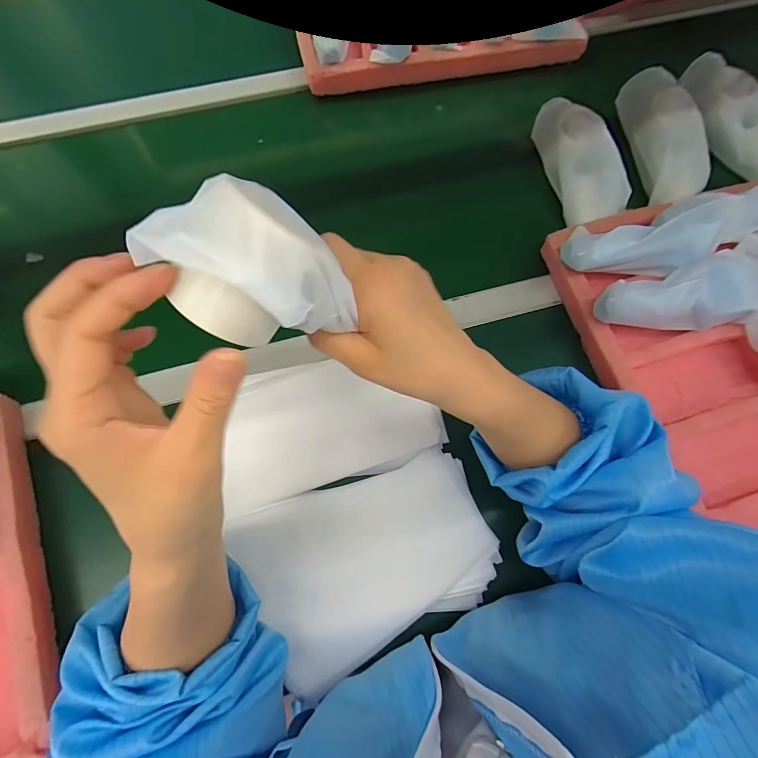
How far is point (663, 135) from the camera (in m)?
0.502
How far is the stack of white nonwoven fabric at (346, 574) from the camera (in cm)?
37.5
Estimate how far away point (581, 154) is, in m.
0.485
